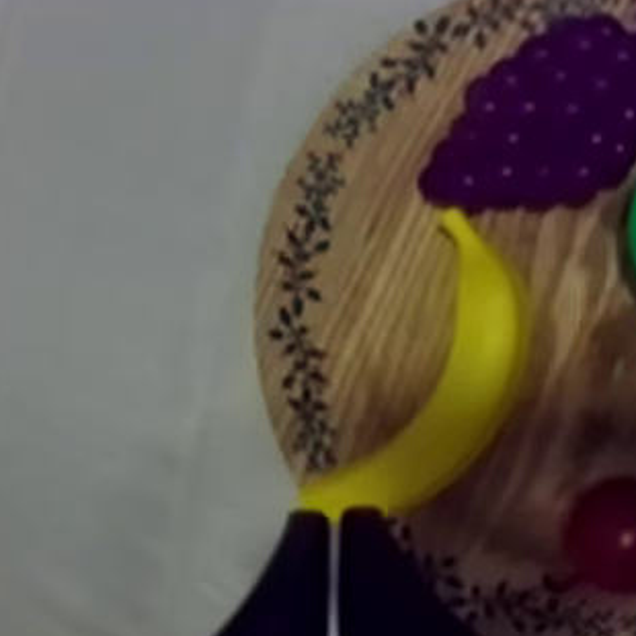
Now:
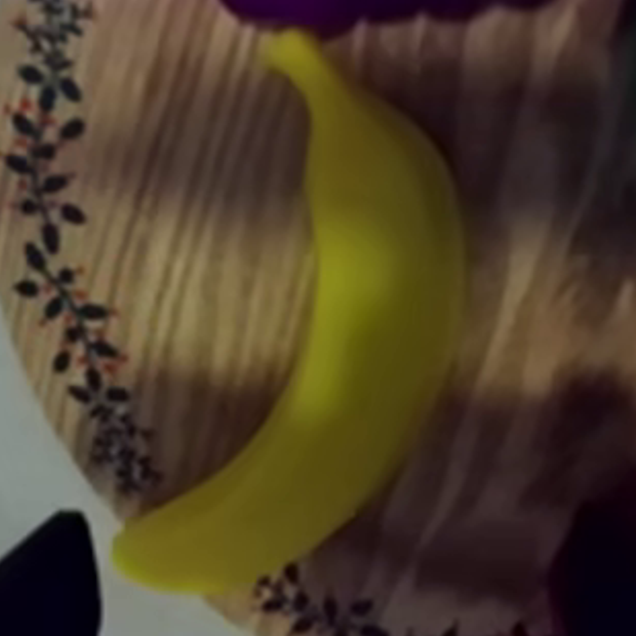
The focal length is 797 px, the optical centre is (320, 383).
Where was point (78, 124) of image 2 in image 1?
[326, 244]
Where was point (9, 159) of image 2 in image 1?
[280, 256]
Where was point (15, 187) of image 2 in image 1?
[280, 274]
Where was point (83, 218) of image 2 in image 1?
[319, 298]
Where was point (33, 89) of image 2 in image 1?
[302, 219]
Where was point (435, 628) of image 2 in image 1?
[493, 581]
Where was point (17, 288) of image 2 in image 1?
[269, 333]
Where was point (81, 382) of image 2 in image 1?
[297, 396]
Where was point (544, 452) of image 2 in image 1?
[569, 462]
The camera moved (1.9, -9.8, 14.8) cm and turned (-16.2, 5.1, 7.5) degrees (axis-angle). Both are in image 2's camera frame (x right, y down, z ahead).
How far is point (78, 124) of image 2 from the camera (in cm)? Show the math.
Same point in image 1: (326, 244)
Lens distortion: too large to triangulate
Estimated depth ≈ 19.7 cm
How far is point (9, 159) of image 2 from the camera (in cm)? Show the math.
Same point in image 1: (280, 256)
Lens distortion: too large to triangulate
Estimated depth ≈ 20.3 cm
